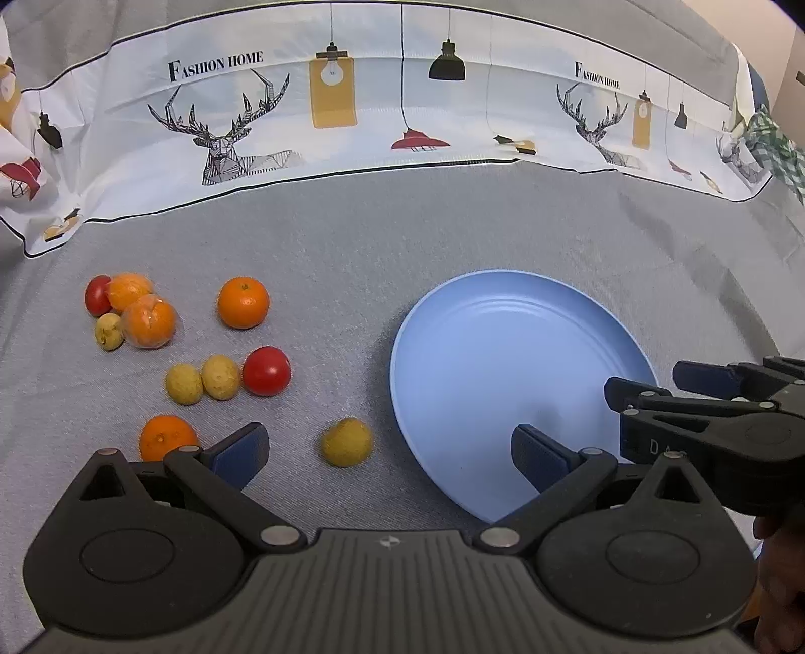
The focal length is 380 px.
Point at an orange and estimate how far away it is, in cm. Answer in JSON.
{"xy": [244, 301], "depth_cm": 25.0}
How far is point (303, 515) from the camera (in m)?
0.19
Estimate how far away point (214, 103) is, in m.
0.39
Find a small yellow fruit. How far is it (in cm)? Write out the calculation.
Pixel: (347, 441)
Edge pixels: (321, 441), (372, 441)
Size in pixels = 372 − 321 = 51 px
Real size ≈ 2.8 cm
Distance = focal length × real size ÷ size in pixels = 380 × 2.8 ÷ 51 = 20.9 cm
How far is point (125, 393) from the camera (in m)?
0.21
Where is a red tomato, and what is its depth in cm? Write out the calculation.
Pixel: (266, 369)
Edge pixels: (266, 346), (266, 396)
Size in pixels = 396 − 346 = 50 px
Real size ≈ 3.1 cm
Distance = focal length × real size ÷ size in pixels = 380 × 3.1 ÷ 50 = 23.6 cm
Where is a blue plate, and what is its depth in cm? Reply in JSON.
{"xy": [496, 350], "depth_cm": 26.4}
